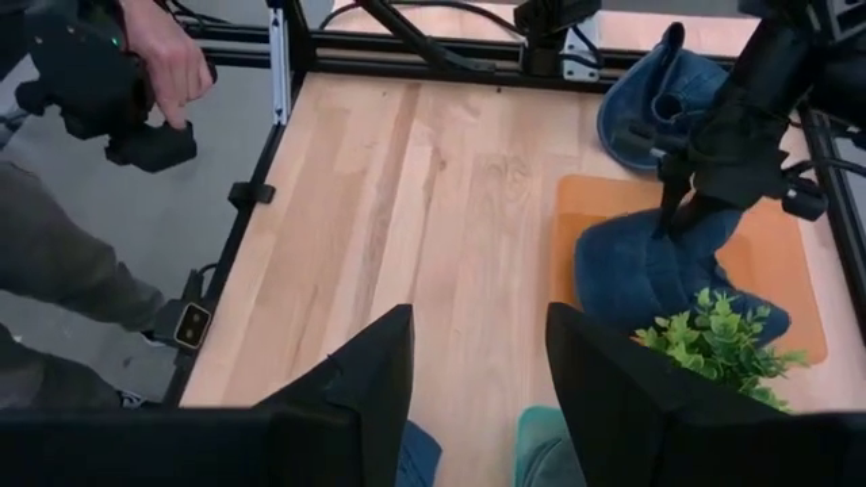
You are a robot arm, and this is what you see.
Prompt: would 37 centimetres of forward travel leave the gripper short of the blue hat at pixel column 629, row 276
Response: No.

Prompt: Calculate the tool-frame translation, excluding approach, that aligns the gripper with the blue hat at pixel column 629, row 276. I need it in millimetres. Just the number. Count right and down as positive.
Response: [176, 117]

